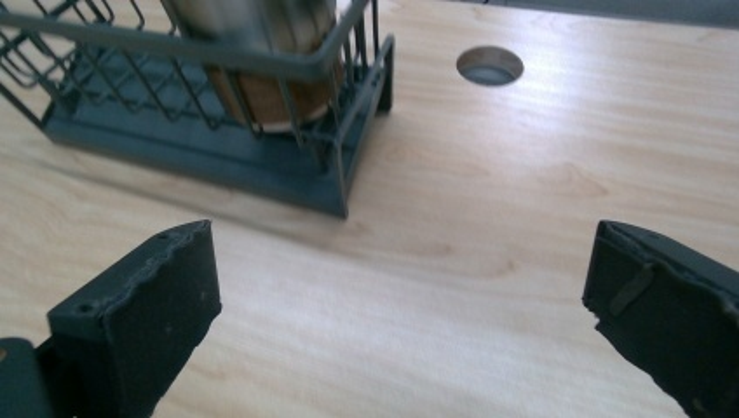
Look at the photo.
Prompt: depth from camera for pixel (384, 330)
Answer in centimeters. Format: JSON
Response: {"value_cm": 18.4}

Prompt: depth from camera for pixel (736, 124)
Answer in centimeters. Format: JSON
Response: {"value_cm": 23.8}

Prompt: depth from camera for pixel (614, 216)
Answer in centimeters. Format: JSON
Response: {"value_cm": 20.9}

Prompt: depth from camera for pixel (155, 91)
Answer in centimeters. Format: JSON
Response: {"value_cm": 25.2}

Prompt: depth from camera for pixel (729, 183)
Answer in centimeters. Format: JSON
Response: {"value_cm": 21.5}

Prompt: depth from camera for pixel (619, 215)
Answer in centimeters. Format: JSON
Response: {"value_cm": 20.9}

